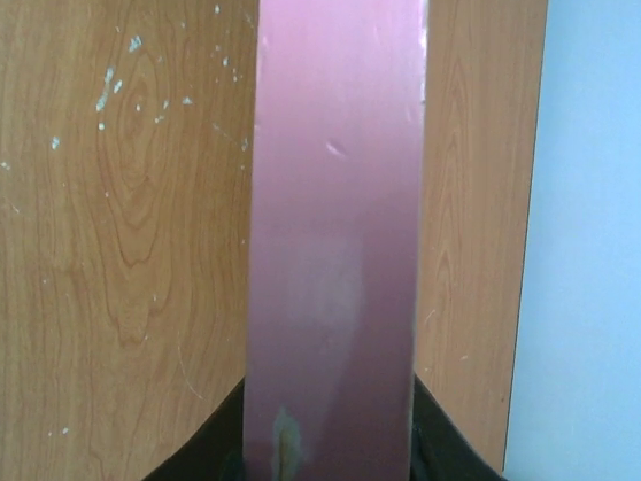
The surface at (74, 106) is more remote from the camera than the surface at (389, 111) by 0.240 metres.
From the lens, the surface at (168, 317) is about 0.359 metres away.
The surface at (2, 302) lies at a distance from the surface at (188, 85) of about 0.200 metres.
